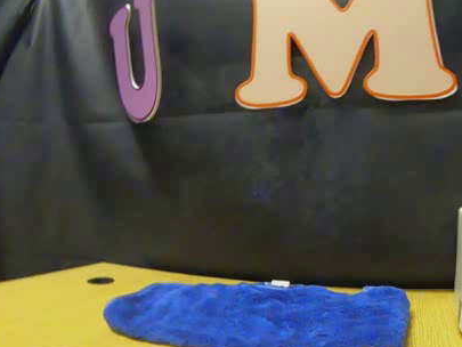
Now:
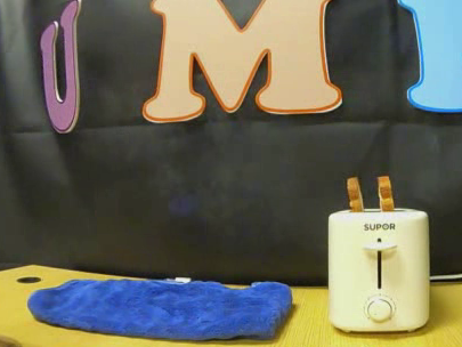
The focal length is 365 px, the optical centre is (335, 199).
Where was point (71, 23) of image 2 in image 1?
[147, 4]
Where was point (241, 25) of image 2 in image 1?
[341, 4]
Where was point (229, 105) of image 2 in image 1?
[335, 90]
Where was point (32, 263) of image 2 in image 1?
[105, 260]
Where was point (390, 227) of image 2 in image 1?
out of view
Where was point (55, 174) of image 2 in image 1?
[133, 167]
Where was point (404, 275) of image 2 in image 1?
out of view
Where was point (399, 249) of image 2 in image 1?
out of view
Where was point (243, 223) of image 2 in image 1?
[350, 219]
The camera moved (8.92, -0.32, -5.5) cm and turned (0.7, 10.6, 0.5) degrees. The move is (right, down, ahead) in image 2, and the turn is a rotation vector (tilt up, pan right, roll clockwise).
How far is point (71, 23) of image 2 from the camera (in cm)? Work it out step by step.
In image 1: (147, 4)
Lens distortion: too large to triangulate
Depth by eye ≈ 61.0 cm
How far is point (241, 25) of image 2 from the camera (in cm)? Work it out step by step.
In image 1: (341, 4)
Lens distortion: too large to triangulate
Depth by eye ≈ 68.2 cm
